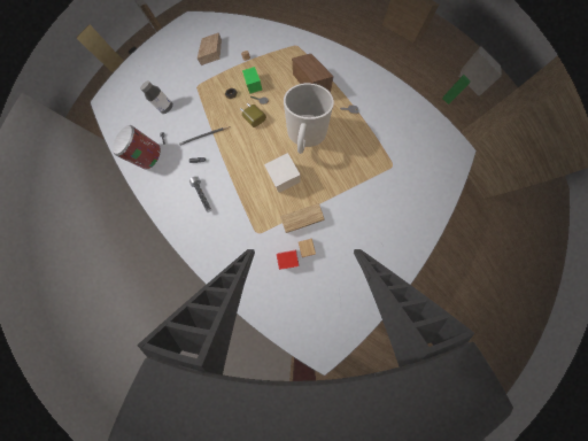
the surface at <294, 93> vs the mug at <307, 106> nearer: surface at <294, 93>
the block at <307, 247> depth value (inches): 12.8
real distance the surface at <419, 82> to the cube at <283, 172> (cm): 175.7
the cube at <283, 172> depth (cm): 31.4
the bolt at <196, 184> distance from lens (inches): 13.8
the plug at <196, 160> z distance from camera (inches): 14.2
